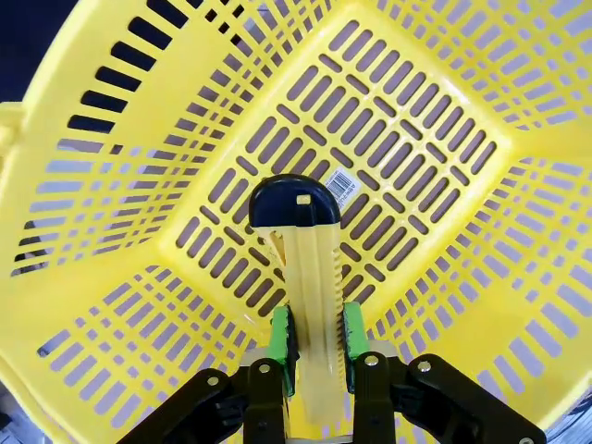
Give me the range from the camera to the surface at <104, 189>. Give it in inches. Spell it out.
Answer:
Seven inches.
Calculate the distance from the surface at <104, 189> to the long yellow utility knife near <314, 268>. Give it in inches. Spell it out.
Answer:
Five inches.
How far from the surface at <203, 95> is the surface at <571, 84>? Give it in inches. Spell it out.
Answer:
Nine inches.
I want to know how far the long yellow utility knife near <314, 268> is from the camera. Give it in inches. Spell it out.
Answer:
Five inches.
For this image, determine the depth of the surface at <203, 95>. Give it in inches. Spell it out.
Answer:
Eight inches.
